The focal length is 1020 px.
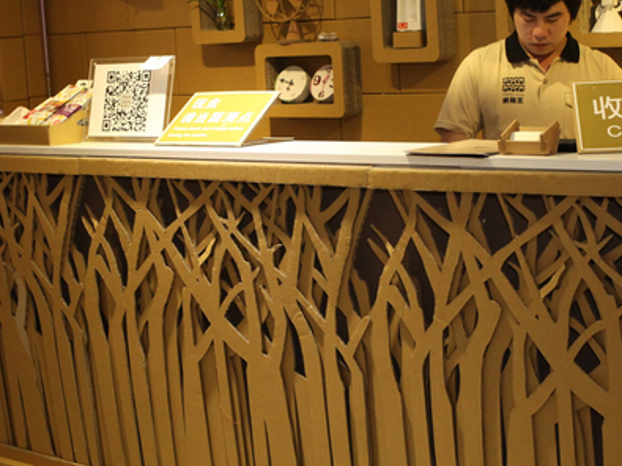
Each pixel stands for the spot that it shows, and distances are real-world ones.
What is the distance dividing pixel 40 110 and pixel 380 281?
1433mm

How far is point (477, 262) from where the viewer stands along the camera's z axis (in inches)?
87.6

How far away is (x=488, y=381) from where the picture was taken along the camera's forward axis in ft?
7.47

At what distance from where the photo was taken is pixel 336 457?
2.56 meters

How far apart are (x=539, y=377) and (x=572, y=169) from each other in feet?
1.57

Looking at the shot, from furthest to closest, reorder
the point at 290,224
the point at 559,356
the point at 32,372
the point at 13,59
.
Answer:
the point at 13,59 > the point at 32,372 > the point at 290,224 > the point at 559,356

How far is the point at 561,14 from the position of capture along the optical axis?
3.10m

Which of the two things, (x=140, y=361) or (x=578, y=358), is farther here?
(x=140, y=361)

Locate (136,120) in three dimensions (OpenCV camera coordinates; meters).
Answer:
(-0.51, -0.33, 3.00)

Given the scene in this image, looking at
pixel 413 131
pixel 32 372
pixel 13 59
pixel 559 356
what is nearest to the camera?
pixel 559 356

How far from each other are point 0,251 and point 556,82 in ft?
5.95

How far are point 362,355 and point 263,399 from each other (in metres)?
0.33

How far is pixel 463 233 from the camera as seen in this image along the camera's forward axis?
222 cm

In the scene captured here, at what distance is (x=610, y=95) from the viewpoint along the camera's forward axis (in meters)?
2.16

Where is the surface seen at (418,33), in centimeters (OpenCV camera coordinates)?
(42, -78, 396)

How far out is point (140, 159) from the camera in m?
2.80

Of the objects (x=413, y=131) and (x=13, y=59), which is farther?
(x=13, y=59)

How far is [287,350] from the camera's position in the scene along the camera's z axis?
2.60 m

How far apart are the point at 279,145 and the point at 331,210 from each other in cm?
34

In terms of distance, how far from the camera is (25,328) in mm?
3198

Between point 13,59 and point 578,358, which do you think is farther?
point 13,59

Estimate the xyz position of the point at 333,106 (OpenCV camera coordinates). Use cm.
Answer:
(9, -53, 424)

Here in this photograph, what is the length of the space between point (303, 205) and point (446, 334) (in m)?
0.47
